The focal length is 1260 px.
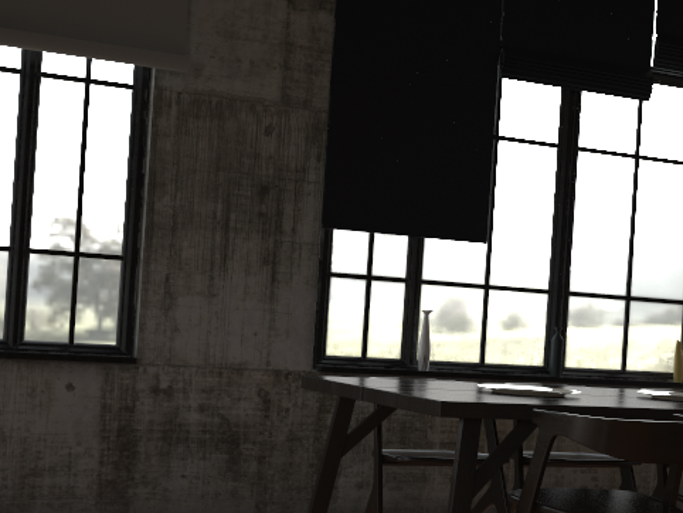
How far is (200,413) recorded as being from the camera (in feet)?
25.4

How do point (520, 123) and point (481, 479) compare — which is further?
point (520, 123)

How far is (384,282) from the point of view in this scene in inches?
329

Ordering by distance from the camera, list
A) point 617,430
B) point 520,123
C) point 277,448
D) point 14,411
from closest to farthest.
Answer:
1. point 617,430
2. point 14,411
3. point 277,448
4. point 520,123

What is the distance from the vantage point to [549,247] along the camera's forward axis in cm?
886

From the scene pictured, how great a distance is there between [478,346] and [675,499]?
3.21m

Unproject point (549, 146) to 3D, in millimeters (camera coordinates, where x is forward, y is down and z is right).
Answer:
(8862, -773, 1466)

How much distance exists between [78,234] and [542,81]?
3364mm

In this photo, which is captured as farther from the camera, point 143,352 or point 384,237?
point 384,237

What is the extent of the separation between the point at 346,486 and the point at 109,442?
5.18 feet

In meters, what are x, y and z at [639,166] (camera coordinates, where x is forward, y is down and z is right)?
(9.17, -0.66, 2.19)

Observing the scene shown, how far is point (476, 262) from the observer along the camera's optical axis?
8.63 metres

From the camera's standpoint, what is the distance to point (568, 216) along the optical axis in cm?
889

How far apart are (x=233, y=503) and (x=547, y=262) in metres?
2.81

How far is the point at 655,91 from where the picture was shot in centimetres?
924

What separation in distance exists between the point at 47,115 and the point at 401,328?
104 inches

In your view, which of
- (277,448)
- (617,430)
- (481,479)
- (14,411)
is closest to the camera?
(617,430)

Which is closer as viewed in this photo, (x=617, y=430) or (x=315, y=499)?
(x=617, y=430)

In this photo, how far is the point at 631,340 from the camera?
9.13 meters

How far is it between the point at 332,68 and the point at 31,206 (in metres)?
2.12

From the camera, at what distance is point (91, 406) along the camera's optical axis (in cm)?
747

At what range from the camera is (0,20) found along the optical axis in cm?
727

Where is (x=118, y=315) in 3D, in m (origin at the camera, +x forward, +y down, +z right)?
(7.65, 0.36, -1.35)
